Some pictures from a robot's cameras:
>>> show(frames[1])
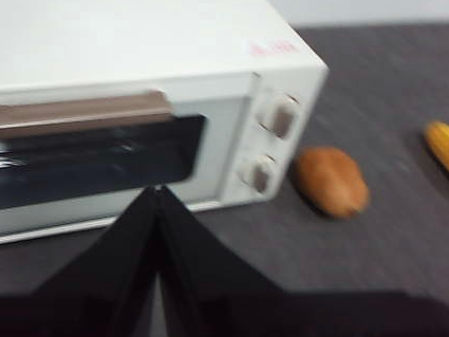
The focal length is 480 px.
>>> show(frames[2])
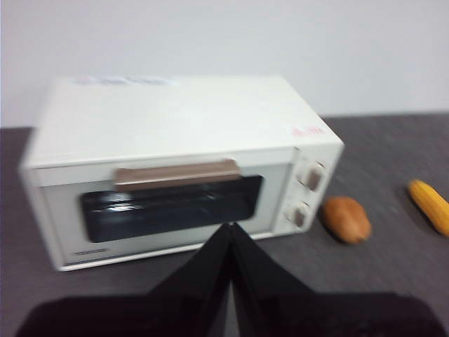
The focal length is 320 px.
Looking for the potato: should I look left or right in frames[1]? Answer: right
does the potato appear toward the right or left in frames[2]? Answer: right
